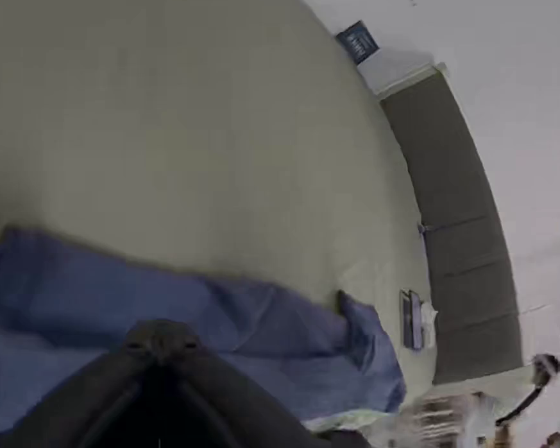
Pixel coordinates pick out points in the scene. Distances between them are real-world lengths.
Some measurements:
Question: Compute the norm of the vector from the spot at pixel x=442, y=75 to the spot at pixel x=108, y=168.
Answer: Estimated: 59.1 in.

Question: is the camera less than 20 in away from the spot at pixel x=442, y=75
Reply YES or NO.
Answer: NO.

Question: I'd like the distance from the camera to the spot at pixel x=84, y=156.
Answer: 9.1 in or so.

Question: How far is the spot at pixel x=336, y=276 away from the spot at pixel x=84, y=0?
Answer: About 20.0 in, straight-line.

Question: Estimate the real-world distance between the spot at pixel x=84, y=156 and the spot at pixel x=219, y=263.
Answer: Roughly 6.3 in.

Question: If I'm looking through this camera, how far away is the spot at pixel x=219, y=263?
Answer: Roughly 13.4 in from the viewpoint.

